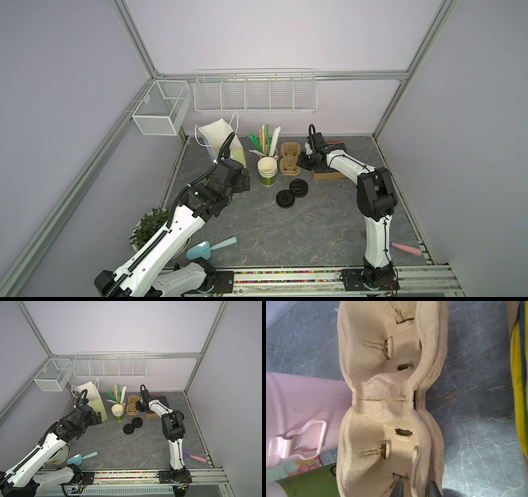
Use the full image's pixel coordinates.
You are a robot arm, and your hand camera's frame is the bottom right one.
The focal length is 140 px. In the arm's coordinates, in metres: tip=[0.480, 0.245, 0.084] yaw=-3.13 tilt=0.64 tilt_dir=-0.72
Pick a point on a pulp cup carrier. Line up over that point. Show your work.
Pulp cup carrier: at (378, 399)
Spot straight below the gripper: (443, 455)
Error right in the picture: about -0.036 m
Error up in the picture: about 0.058 m
Picture right, in the arm's axes = (cos(yaw), sin(yaw)) = (cos(-3.13), sin(-3.13)) = (-1.000, -0.012)
Picture up, in the arm's axes = (-sin(yaw), cos(yaw)) = (0.012, -1.000)
Move = error right * picture right + error up * picture up = -0.036 * (-1.000, -0.012) + 0.058 * (0.012, -1.000) = (0.037, -0.058) m
New position = tip + move = (0.480, 0.245) + (0.037, -0.058) = (0.517, 0.187) m
Distance to move = sqrt(0.037^2 + (-0.058)^2) = 0.069 m
Lined up before the move (within 0.02 m)? 0.069 >= 0.02, so no
